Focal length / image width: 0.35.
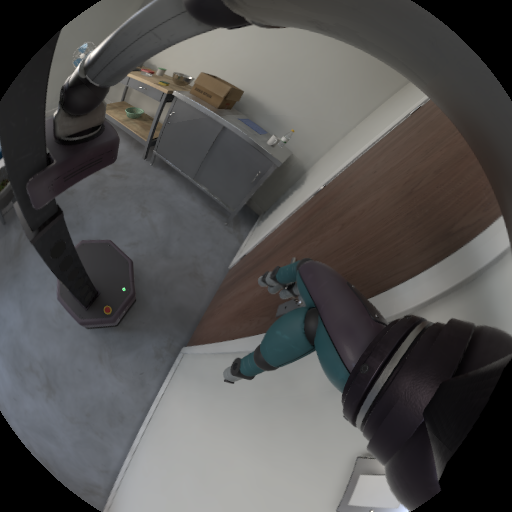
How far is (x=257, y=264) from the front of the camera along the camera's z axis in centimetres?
97.8

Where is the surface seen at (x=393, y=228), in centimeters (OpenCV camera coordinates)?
(29.0, -5.8, 30.0)

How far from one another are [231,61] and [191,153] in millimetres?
1188

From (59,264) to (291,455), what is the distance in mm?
717

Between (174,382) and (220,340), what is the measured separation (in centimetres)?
46.4

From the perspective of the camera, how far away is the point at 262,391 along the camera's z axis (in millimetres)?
302

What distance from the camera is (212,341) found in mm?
742

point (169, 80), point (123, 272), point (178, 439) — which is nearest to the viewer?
point (178, 439)

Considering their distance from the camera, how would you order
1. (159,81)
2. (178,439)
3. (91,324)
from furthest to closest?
(159,81) > (91,324) > (178,439)

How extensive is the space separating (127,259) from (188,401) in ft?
2.727

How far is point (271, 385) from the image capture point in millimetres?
298

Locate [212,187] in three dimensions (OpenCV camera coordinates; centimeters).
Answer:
(-42.4, -66.7, 163.7)

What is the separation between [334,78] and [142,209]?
7.154 feet

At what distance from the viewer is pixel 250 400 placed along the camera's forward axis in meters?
0.304

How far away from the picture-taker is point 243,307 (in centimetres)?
72.4

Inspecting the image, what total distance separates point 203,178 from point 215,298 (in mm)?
1132

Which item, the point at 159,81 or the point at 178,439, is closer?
the point at 178,439

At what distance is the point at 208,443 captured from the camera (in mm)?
258

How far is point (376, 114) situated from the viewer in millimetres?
924

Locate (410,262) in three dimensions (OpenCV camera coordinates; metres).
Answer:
(0.257, 0.011, 0.223)

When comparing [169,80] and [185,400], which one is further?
[169,80]

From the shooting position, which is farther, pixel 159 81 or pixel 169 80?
pixel 169 80

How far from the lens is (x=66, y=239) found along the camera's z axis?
0.303 m
